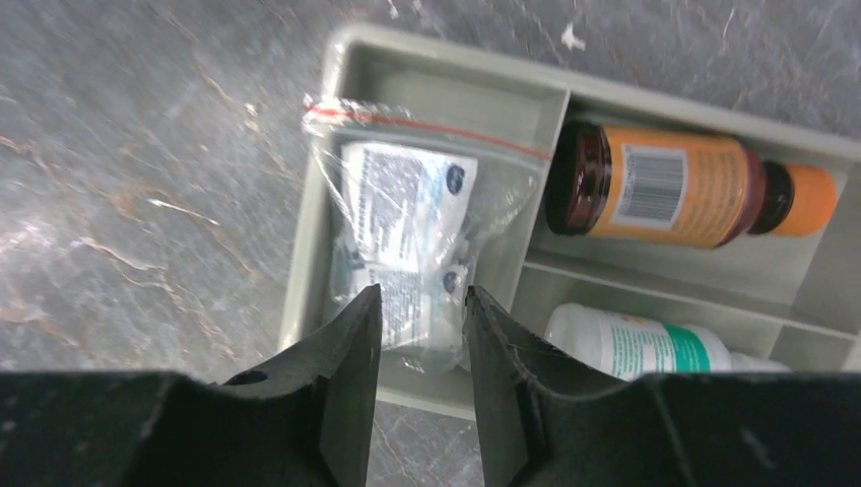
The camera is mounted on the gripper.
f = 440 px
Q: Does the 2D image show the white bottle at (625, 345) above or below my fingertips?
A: The white bottle at (625, 345) appears below the fingertips in the 2D image.
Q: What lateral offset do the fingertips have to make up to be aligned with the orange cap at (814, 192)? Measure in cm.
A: Estimate: 14 cm right.
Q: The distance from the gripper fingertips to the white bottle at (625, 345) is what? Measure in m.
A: 0.09 m away.
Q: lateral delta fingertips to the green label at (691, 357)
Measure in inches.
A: Around 4 in right.
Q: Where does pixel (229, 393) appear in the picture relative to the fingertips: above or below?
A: Pixel (229, 393) appears below the fingertips in the picture.
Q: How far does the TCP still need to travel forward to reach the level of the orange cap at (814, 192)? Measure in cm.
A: Approximately 3 cm.
